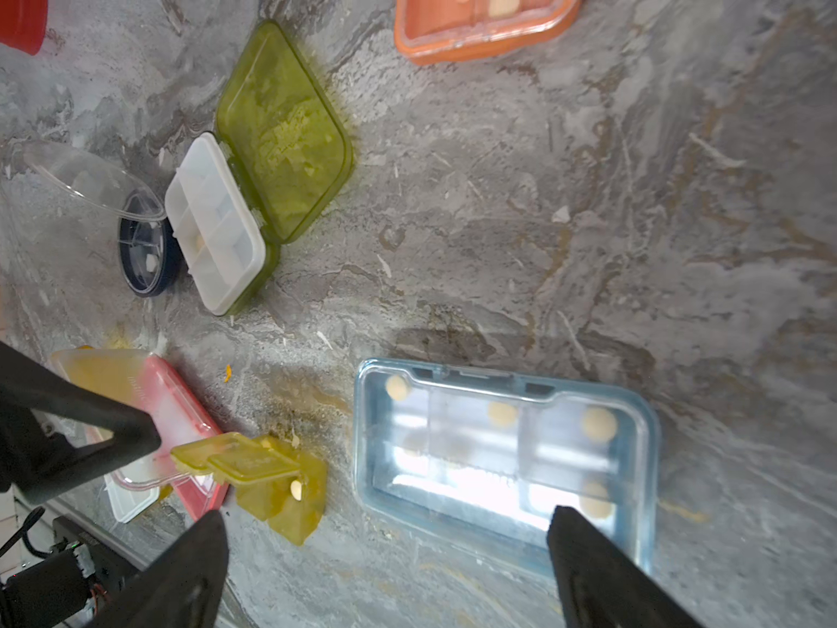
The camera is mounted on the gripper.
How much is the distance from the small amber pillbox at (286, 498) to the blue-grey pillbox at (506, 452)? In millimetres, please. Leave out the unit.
127

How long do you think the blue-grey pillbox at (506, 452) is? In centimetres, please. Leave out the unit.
11.7

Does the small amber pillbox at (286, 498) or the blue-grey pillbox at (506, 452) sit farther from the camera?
small amber pillbox

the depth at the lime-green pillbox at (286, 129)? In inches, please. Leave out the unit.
8.2

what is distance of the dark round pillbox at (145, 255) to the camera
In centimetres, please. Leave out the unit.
26.8

